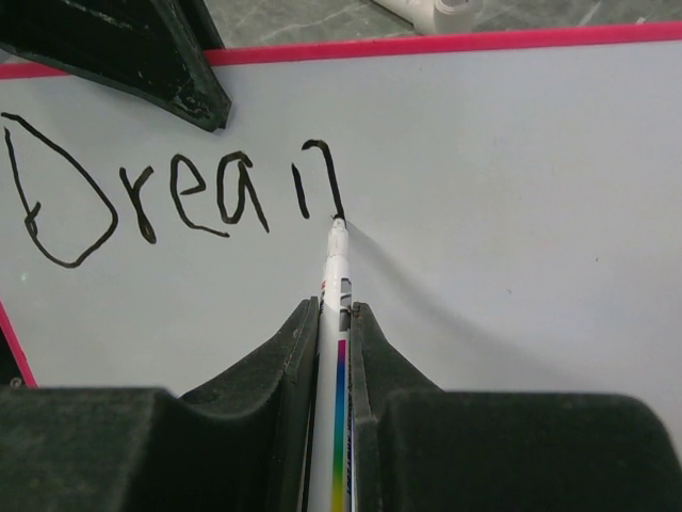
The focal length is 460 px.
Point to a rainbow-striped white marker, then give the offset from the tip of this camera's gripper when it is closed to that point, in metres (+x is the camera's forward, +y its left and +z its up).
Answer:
(335, 256), offset (0.015, 0.000, 0.018)

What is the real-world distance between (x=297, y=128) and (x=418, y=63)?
1.95 inches

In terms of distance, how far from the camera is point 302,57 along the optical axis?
0.16 m

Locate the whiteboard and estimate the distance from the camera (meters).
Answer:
(554, 235), 0.174 meters

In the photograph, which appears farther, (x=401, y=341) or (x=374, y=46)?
(x=401, y=341)

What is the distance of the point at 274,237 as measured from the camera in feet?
0.64

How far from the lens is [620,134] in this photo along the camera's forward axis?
0.513ft

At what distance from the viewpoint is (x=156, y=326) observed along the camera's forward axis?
0.23 metres

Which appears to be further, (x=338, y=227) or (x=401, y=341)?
(x=401, y=341)

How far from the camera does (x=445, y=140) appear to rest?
0.549 ft

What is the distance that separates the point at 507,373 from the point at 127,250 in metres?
0.18

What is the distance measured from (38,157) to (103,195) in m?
0.03

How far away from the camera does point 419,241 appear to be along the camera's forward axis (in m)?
0.18

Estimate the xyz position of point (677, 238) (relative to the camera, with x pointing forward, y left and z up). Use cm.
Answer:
(16.7, -12.5, 0.7)

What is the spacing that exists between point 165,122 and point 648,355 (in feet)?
0.71

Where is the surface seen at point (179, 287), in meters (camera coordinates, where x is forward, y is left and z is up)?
(0.214, 0.074, -0.014)

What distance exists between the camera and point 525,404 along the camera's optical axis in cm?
3.3

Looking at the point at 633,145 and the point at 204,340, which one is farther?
the point at 204,340

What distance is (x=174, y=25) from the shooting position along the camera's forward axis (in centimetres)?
15.1
